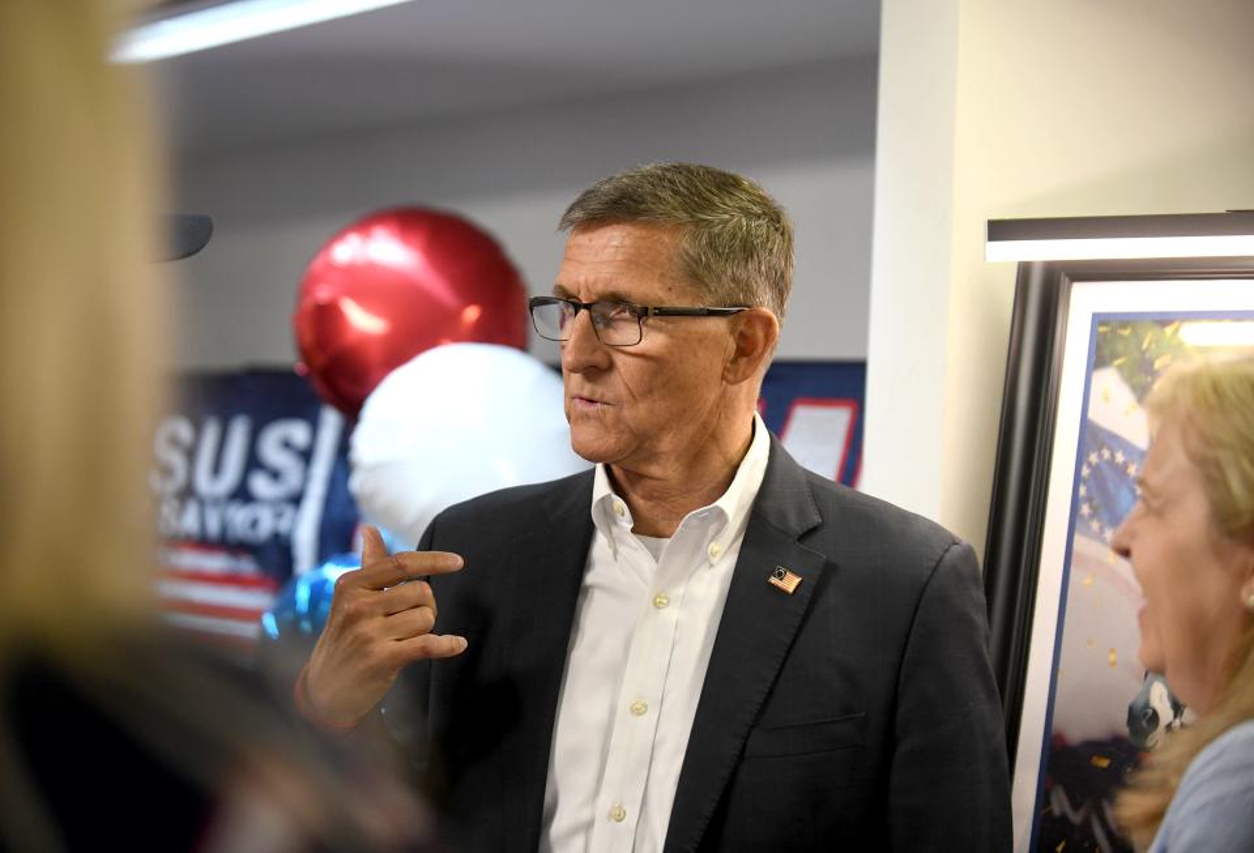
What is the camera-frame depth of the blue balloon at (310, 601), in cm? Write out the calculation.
Edges: (346, 553), (278, 639)
Real span across the view: about 21.6 cm
Span in pixels = sqrt((346 - 278)^2 + (639 - 553)^2) = 110 px
Focal length: about 1320 px
Depth = focal length * real span / span in pixels = 1320 * 21.6 / 110 = 259.2 cm
